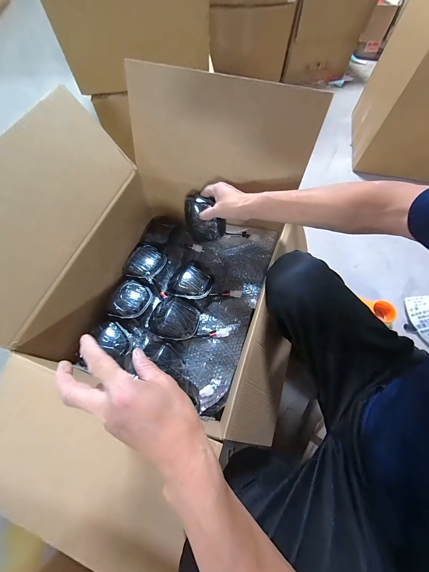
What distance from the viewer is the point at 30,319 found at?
1.570 feet

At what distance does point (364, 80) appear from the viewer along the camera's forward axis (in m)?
1.627

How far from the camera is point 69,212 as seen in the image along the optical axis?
1.815ft

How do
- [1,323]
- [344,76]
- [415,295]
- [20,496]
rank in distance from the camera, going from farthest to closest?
[344,76], [415,295], [1,323], [20,496]

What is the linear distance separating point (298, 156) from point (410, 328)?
0.770m

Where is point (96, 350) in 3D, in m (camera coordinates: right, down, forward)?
(-0.121, 0.066, 0.233)

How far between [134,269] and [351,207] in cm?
52.6

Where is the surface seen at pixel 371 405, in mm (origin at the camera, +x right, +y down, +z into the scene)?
(266, 204, 412)

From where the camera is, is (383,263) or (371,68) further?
(371,68)

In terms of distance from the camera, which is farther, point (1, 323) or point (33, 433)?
point (1, 323)

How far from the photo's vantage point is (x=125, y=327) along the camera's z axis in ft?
2.051

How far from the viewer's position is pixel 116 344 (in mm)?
573

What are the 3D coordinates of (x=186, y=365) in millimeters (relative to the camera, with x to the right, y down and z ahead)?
(-74, 203, 594)

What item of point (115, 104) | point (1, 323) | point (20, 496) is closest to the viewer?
point (20, 496)

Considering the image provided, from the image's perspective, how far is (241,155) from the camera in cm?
52.7

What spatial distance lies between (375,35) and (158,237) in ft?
6.957

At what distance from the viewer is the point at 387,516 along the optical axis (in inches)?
12.27

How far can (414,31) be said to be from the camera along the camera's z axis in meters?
1.079

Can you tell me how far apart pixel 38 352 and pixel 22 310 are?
0.096 m

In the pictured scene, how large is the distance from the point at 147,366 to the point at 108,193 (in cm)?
51.8

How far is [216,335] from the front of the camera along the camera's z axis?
1.987 ft

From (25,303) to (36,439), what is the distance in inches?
10.29

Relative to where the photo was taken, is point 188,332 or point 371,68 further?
point 371,68
